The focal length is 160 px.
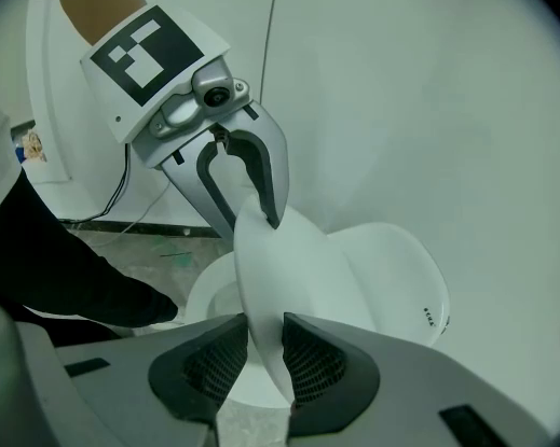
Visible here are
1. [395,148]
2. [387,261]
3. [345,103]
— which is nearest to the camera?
[387,261]

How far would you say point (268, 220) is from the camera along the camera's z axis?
160mm

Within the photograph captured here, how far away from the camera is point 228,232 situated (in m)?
0.14

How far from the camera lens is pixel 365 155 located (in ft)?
2.31

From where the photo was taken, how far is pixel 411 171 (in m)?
0.62

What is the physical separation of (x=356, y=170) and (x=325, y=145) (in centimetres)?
23.6

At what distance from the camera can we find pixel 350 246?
0.47 m

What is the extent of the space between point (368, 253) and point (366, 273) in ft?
0.18

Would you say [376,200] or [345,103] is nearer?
[345,103]

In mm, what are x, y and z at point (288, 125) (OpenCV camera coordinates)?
(35, -358, 552)

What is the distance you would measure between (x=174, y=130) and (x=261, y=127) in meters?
0.07

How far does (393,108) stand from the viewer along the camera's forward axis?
54.6 cm

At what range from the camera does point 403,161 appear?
652mm

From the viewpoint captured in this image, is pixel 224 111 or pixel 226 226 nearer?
pixel 224 111

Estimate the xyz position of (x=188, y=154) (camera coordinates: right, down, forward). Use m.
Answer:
(-0.071, -0.056, 0.113)

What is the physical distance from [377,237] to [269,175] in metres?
0.43

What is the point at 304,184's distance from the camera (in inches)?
30.22

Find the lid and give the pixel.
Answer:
[264,359]
